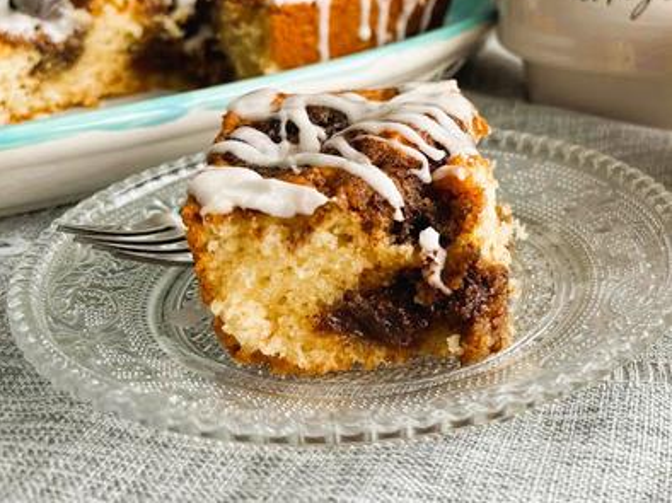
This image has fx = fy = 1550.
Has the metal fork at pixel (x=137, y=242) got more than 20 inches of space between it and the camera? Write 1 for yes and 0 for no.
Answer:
0
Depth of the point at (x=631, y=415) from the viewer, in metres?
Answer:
0.358 metres
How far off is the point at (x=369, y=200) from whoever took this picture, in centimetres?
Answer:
36.2 centimetres
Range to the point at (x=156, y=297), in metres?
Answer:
0.397 metres
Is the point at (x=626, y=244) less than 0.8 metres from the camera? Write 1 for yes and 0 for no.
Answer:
1
